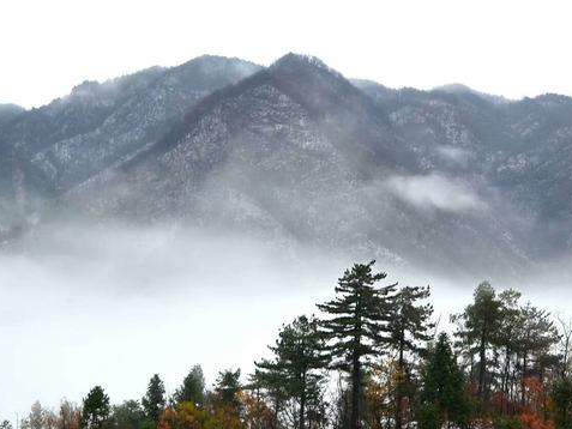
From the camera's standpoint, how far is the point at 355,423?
39885 millimetres

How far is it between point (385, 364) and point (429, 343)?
895 cm

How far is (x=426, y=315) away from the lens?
4347 cm

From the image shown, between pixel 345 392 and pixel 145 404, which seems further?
pixel 145 404

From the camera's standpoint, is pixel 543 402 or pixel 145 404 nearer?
pixel 543 402

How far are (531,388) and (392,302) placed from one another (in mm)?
18676

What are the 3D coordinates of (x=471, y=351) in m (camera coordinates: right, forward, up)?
(16.64, 49.81, -12.38)

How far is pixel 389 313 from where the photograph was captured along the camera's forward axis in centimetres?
4062

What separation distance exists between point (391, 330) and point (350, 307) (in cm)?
367

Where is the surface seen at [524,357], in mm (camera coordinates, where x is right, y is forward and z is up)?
(21219, 49653, -12829)

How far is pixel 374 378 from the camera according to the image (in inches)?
1841

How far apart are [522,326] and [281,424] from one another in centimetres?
2851

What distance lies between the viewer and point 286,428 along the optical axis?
6268cm

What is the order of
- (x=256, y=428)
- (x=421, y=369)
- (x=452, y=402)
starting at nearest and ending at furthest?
(x=452, y=402) → (x=421, y=369) → (x=256, y=428)

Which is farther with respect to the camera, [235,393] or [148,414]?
[148,414]

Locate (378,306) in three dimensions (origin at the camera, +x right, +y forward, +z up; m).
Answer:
(6.62, 39.73, -6.64)

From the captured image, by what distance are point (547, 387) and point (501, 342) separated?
218 inches

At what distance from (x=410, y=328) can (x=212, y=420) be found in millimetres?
19614

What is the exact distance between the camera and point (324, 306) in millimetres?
40580

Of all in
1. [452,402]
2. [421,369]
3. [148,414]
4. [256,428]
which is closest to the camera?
[452,402]

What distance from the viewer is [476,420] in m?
43.5

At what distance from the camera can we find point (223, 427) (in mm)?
48505

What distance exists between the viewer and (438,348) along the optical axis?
121 feet
